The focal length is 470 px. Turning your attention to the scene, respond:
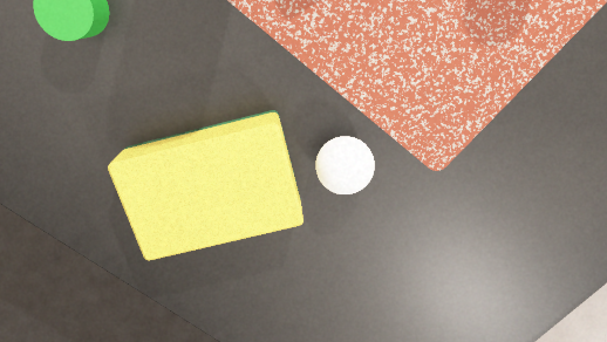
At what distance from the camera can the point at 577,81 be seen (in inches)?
13.05

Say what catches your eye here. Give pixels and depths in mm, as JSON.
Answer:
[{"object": "ball", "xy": [345, 165], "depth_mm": 301}, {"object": "cylinder", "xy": [70, 9], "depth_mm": 268}, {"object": "sponge", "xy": [207, 185], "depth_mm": 299}]

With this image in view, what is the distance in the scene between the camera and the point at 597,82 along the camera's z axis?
1.091ft

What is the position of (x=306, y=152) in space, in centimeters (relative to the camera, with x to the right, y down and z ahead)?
(0.2, -1.3, 33.7)

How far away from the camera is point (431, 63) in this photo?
32.0 centimetres

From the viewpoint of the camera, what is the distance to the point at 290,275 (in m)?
0.372

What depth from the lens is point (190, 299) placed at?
37.4 centimetres

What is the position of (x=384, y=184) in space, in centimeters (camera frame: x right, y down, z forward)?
(6.0, 1.0, 34.9)

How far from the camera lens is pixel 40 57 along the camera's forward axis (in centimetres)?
30.3

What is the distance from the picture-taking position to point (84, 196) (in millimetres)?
338

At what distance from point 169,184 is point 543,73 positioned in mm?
263

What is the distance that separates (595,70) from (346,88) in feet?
0.563

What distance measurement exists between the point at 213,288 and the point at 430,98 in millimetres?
220

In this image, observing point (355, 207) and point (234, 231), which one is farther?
point (355, 207)

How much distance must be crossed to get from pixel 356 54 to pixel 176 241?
0.573 ft

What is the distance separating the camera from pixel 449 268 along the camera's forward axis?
1.241 ft
